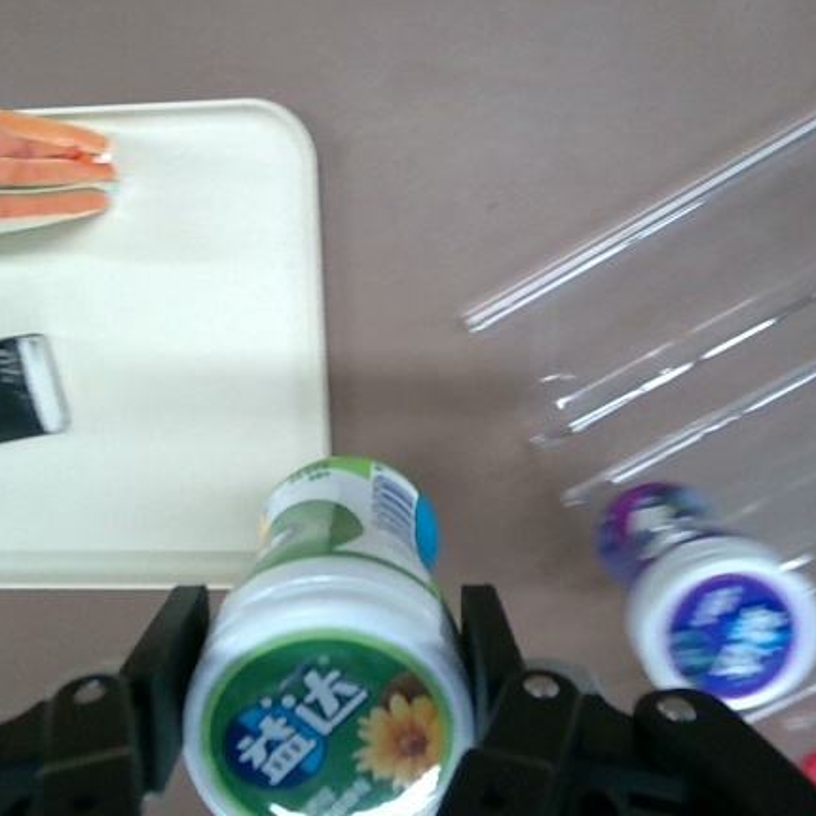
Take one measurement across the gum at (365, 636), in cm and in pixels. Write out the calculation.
Physical size ≈ 4.5 cm
Edge pixels: (207, 636), (456, 636)
Apparent size = 456 − 207 = 249 px
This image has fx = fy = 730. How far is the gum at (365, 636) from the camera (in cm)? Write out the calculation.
Distance = focal length × physical size ÷ apparent size = 730 × 4.5 ÷ 249 = 13.2 cm
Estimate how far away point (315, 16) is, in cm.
37.9
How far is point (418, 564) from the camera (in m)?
0.159
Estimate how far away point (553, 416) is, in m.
0.403
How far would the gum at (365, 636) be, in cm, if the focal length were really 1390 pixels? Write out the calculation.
Distance = focal length × physical size ÷ apparent size = 1390 × 4.5 ÷ 249 = 25.1 cm
